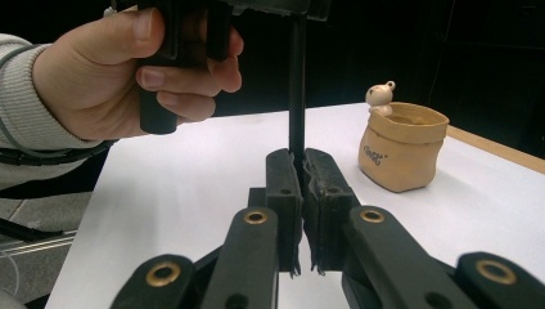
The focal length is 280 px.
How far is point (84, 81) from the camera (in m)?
0.16
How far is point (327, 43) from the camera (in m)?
1.08
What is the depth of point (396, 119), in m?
0.33
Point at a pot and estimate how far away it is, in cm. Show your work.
Position in the image: (401, 149)
Edges: (365, 129), (438, 151)
Span in pixels = sqrt((438 - 365)^2 + (151 - 129)^2) = 76 px
Real span ≈ 7.6 cm
Depth = focal length * real span / span in pixels = 280 * 7.6 / 76 = 28.0 cm
